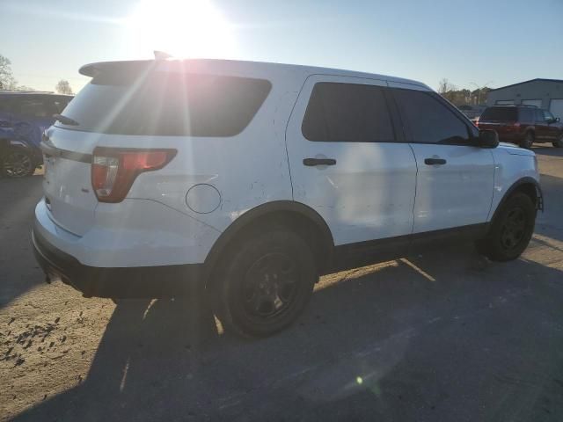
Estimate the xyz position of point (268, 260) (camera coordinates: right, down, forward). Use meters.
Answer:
(-0.09, 0.34, 2.83)

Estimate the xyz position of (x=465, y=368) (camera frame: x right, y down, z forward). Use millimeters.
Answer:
(1196, 1025, 2674)

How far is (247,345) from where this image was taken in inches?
114

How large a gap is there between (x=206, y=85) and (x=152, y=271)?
3.81 feet

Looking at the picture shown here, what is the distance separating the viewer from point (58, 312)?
324 cm

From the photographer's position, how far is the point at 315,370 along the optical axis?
262 cm

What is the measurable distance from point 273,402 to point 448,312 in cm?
184

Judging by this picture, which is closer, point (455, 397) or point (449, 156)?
point (455, 397)

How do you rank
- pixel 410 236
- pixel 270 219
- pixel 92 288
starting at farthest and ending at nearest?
pixel 410 236 > pixel 270 219 > pixel 92 288

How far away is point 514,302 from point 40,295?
4.12m

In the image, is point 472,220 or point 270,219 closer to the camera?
point 270,219

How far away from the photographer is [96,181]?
7.44 ft

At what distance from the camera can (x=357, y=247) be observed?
3.23 m

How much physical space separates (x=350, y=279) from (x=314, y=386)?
175 centimetres

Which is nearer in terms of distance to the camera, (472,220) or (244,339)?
(244,339)

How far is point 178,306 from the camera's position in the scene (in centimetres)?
343

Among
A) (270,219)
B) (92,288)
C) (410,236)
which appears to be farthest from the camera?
(410,236)

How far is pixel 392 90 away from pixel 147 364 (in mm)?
2823

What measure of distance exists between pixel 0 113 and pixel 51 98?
1076 mm

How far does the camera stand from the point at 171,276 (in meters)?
2.45

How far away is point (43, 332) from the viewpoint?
2947 mm

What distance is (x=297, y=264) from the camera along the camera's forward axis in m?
2.96

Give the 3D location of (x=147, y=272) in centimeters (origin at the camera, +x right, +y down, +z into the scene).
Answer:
(-78, 36, 239)
